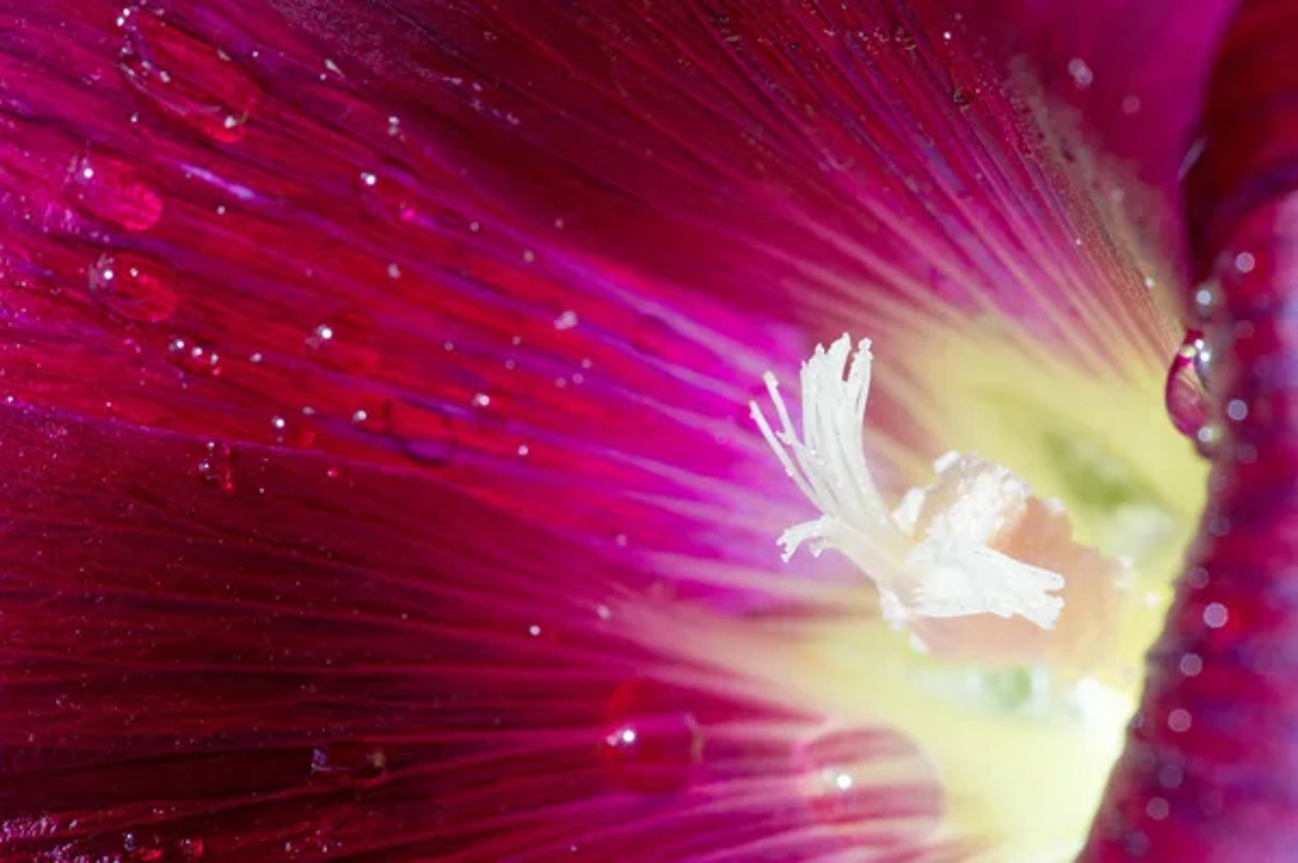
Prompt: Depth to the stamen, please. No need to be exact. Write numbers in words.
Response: four inches

